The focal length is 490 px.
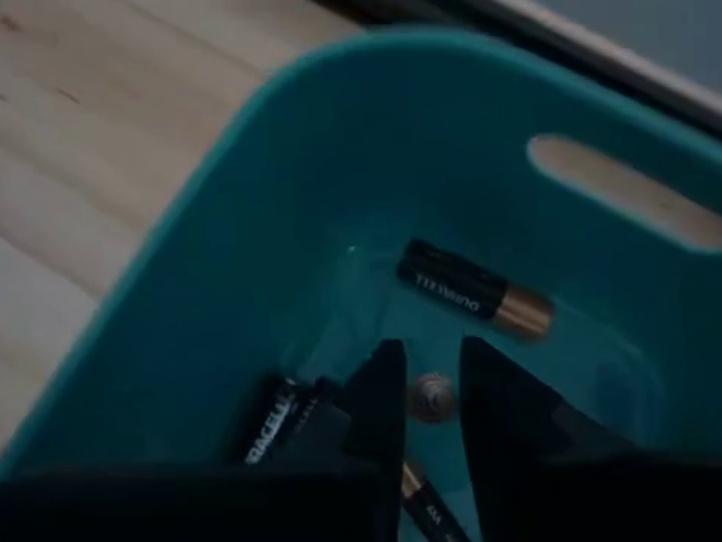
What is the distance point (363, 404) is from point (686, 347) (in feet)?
0.35

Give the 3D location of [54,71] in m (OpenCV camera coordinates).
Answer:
(-0.112, -0.073, 0.180)

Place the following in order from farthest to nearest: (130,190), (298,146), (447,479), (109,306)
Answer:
(130,190), (447,479), (298,146), (109,306)

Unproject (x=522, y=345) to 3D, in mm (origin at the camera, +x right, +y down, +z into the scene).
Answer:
(51, 24, 153)

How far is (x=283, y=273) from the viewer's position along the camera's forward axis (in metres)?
0.13

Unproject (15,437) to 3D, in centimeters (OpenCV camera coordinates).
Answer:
(-5.5, 2.6, 7.8)

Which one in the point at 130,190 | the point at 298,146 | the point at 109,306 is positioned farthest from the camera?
the point at 130,190

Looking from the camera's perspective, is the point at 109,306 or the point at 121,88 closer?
the point at 109,306

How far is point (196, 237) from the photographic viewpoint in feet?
0.30

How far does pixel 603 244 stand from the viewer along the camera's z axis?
121mm

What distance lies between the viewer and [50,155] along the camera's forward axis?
0.570 ft

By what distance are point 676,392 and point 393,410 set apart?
0.12m

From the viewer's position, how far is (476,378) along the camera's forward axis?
8.3cm

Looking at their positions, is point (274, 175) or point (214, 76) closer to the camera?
point (274, 175)

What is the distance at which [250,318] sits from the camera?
129 millimetres

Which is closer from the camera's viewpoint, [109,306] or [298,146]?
[109,306]

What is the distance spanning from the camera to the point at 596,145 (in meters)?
0.10

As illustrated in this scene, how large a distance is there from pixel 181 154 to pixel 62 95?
0.05m

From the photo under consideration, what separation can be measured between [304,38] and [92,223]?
0.10 m

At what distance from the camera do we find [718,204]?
0.09m

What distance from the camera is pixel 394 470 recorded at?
0.243 ft

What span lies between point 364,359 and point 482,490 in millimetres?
76

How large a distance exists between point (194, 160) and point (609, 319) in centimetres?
14.6
